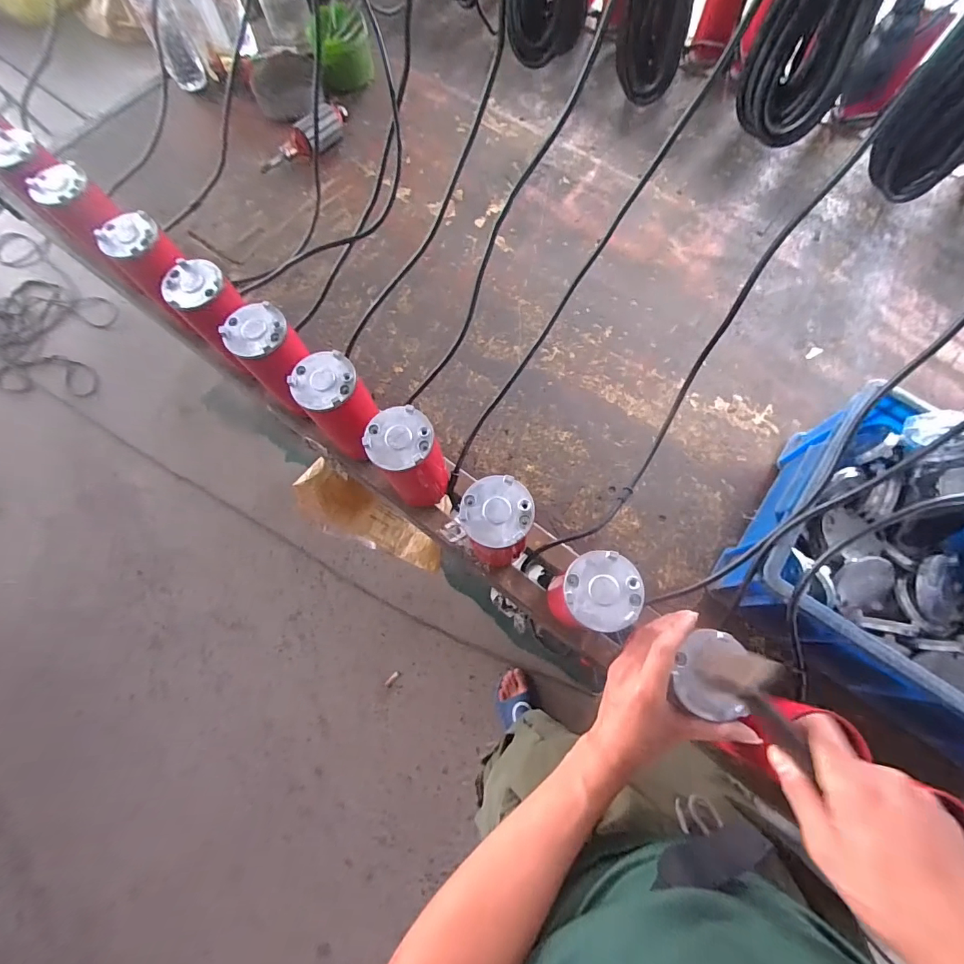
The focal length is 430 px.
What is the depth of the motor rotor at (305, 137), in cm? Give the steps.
Edge pixels: (261, 172), (347, 110)
Actual size ≈ 20.7 cm
Size in pixels = √((347 − 261)² + (172 − 110)²) = 106 px
Distance = focal length × actual size / size in pixels = 430 × 20.7 / 106 = 84.0 cm
